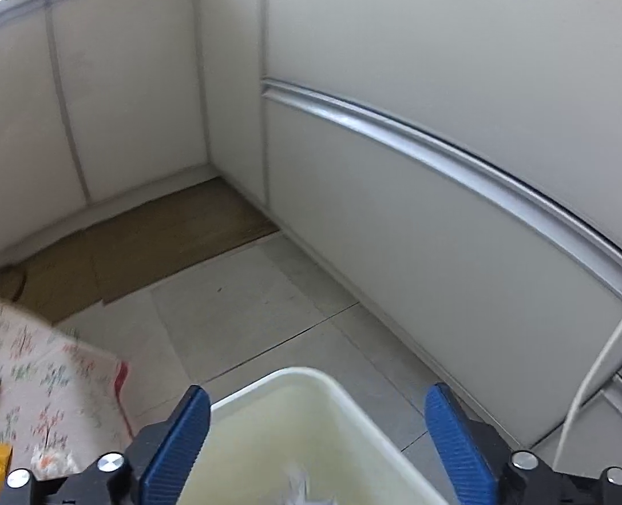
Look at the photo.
the spot at pixel <585, 210> or the white bin @ <434, 495> farther away	the spot at pixel <585, 210>
direct distance the tiled floor @ <257, 312>–the spot at pixel <249, 376>	15 cm
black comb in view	no
